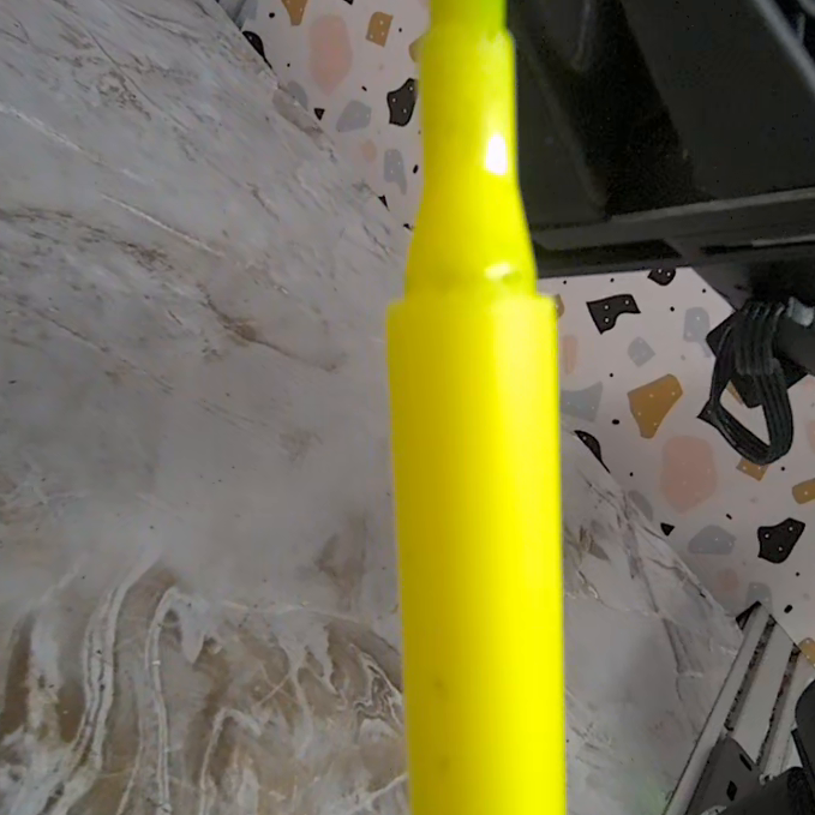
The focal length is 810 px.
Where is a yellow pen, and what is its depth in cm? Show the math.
Position in the image: (467, 330)
Edges: (399, 559), (561, 553)
Span in pixels = √((561 − 399)² + (559 − 553)²) = 162 px
Real span ≈ 1.5 cm
Distance from the camera = focal length × real span / span in pixels = 810 × 1.5 / 162 = 7.5 cm
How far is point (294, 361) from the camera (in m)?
0.46
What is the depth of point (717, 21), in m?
0.10
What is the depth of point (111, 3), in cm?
58.7
